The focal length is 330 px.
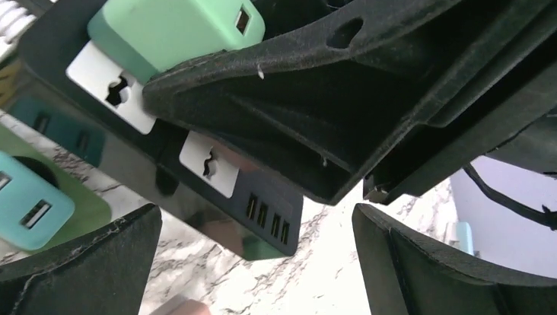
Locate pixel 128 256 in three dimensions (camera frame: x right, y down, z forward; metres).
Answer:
(-0.052, 0.035, 0.112)

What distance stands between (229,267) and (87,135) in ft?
0.665

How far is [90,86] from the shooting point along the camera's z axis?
0.110 m

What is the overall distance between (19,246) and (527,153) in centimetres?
18.7

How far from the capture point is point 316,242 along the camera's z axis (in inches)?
14.66

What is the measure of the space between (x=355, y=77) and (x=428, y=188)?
0.148 ft

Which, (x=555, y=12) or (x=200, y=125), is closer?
(x=555, y=12)

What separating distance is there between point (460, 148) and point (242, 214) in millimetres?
97

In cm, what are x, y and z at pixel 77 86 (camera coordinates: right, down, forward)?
(-6.6, -2.3, 10.7)

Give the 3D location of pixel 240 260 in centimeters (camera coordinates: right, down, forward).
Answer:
(-3.4, 9.4, 29.7)

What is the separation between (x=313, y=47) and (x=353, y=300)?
1.305 ft

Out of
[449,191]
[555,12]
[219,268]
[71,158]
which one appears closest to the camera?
[555,12]

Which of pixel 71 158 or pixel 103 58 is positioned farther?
pixel 71 158

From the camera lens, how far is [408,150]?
0.104 metres

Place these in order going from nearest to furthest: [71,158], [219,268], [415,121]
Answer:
[415,121], [71,158], [219,268]

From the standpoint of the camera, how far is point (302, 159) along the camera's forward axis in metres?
0.120

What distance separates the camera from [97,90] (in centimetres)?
11.2

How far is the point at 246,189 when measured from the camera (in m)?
0.158

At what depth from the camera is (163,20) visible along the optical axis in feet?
0.330

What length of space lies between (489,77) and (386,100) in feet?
0.083

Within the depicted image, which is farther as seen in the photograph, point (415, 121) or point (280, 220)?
point (280, 220)

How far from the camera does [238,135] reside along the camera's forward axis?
0.393 ft

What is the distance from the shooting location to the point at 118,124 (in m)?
0.116
